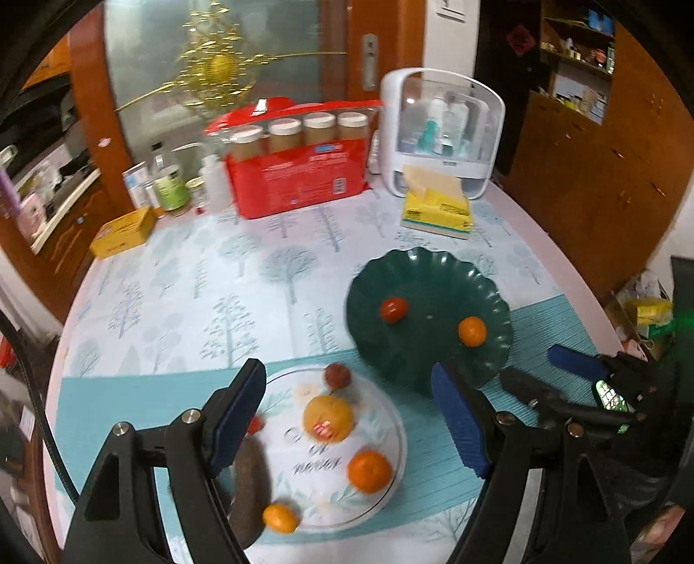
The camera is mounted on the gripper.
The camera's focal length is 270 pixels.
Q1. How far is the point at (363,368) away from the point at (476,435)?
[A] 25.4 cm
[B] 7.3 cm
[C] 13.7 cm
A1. [A]

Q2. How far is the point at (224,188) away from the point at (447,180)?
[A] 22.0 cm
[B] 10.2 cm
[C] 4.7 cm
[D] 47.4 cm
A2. [D]

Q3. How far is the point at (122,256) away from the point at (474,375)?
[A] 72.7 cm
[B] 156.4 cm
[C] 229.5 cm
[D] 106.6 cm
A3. [A]

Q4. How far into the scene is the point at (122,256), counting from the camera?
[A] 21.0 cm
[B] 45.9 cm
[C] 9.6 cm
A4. [B]

